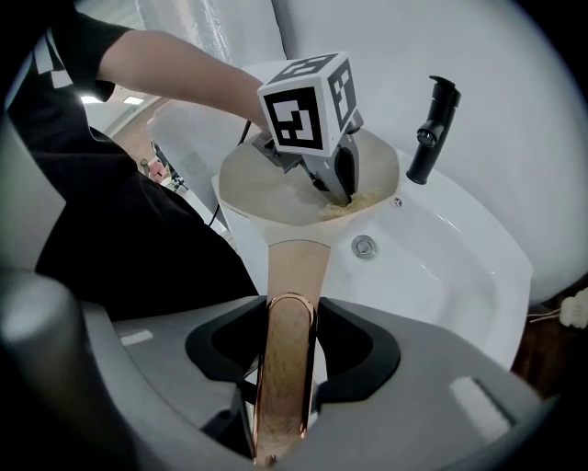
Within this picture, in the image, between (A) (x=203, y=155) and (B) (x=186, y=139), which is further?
(A) (x=203, y=155)

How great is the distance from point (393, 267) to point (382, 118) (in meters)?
0.364

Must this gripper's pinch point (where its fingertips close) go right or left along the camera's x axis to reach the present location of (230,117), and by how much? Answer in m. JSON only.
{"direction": "left", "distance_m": 0.162}

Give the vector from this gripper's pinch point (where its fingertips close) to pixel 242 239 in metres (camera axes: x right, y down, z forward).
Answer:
(-0.087, -0.041, 0.133)

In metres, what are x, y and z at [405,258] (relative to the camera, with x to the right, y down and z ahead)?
(0.217, 0.051, 0.228)

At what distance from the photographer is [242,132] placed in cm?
32.4

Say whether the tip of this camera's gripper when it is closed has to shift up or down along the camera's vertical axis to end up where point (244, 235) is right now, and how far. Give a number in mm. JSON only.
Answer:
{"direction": "up", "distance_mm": 47}

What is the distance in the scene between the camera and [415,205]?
0.209 m

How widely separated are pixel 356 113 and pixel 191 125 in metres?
0.373

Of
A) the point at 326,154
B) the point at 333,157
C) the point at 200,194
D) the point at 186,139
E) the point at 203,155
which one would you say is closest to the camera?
the point at 326,154

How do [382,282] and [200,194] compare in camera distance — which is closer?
[382,282]

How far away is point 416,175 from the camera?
205mm

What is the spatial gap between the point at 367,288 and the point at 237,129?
19.33 inches

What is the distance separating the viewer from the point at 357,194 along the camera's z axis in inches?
8.17

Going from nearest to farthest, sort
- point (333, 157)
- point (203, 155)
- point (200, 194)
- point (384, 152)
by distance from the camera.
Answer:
1. point (333, 157)
2. point (384, 152)
3. point (203, 155)
4. point (200, 194)

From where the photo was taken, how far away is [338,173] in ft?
0.577

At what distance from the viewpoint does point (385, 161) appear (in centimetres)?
20.5

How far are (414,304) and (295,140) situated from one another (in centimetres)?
31.3

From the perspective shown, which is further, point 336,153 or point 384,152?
point 384,152

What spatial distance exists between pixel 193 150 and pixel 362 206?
1.375 ft

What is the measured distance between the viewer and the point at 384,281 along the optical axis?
0.750 ft

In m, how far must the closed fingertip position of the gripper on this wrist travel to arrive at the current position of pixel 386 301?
0.213

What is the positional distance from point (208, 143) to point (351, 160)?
358mm

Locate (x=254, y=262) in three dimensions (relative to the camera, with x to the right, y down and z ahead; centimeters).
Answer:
(-6.6, 4.8, 21.6)

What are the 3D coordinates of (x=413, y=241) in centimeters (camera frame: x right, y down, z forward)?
(23.3, 1.7, 22.3)

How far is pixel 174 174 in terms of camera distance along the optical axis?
2.134 meters

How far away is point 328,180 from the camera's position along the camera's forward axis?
0.170 m
